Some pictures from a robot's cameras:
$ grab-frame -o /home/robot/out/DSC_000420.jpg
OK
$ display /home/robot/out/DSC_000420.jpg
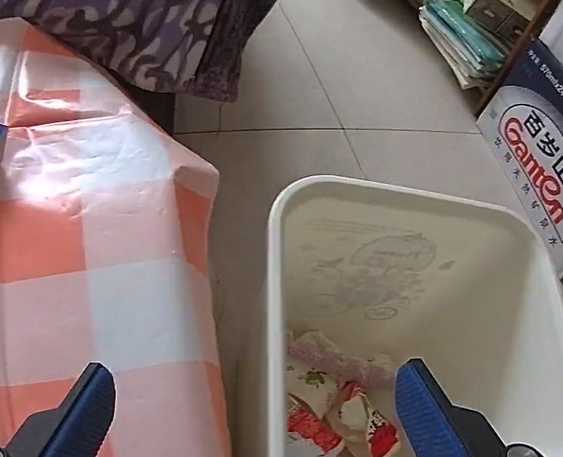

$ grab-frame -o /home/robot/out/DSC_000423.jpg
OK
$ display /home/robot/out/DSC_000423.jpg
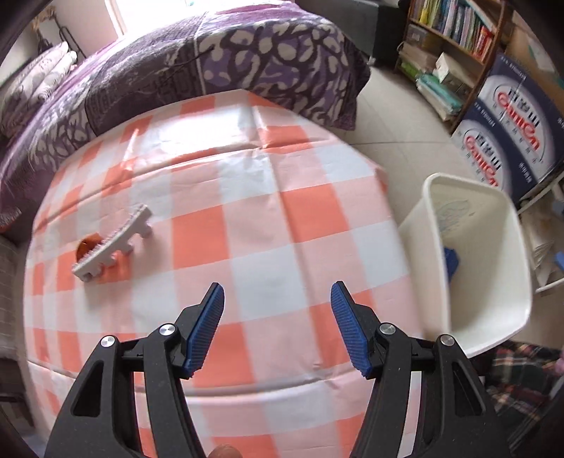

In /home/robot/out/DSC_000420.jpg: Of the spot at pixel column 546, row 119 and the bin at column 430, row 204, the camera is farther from the spot at pixel column 546, row 119.
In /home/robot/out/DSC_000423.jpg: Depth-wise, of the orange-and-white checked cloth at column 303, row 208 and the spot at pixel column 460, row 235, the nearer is the orange-and-white checked cloth at column 303, row 208.
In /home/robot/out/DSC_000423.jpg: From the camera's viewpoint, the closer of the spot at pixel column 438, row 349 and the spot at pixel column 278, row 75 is the spot at pixel column 438, row 349.
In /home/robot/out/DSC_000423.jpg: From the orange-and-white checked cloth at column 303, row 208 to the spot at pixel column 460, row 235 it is 36 cm.
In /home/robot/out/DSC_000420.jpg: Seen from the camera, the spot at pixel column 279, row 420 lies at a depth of 19 cm.
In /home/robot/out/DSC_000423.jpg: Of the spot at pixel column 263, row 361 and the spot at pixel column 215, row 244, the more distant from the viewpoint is the spot at pixel column 215, row 244.
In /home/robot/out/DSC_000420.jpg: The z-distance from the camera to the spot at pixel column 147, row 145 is 27 cm.
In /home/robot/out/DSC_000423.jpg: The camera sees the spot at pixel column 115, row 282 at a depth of 18 cm.
